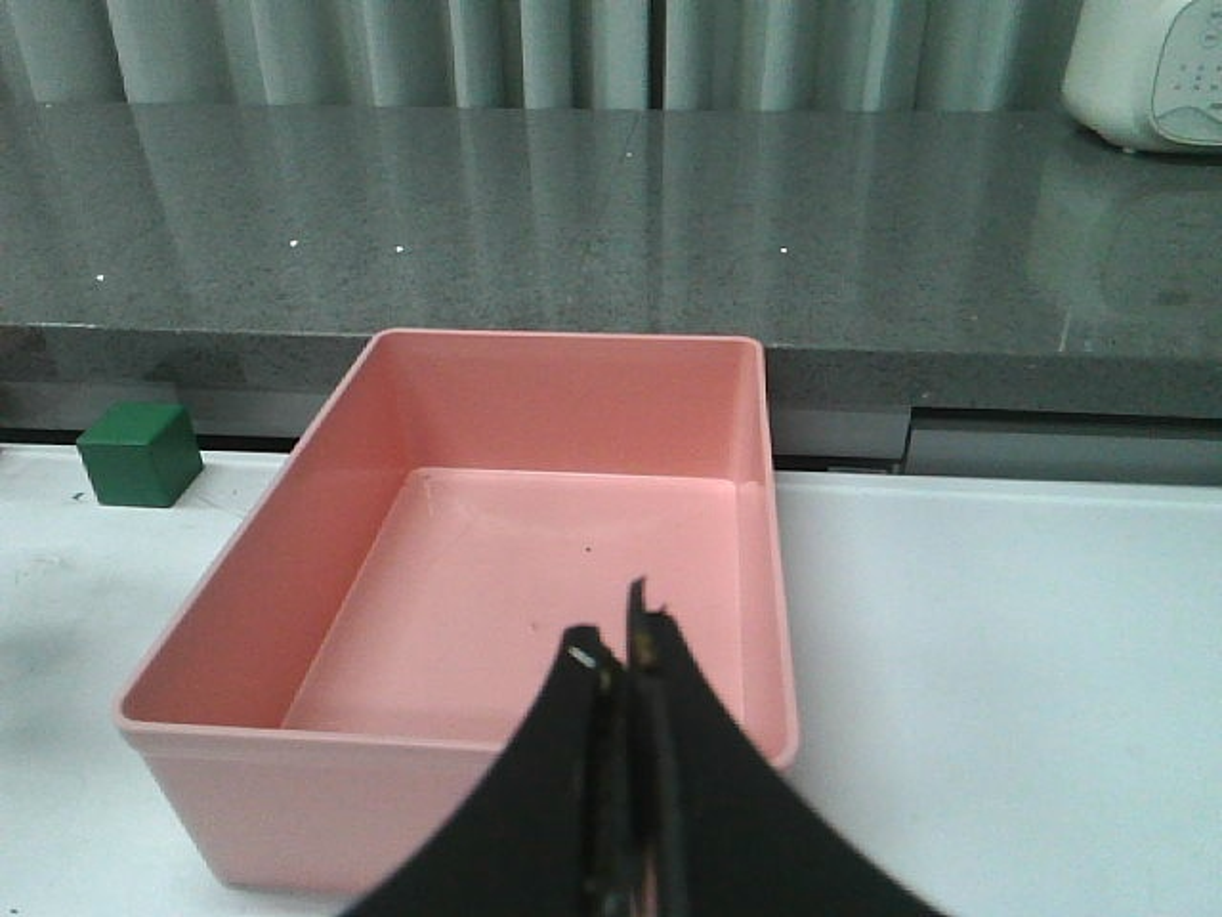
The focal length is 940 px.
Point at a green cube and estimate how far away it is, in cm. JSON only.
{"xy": [142, 453], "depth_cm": 58.3}
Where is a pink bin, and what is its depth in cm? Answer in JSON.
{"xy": [472, 501], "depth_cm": 59.8}
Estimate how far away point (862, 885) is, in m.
0.064
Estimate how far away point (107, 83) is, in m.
1.220
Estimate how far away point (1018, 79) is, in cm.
107.9
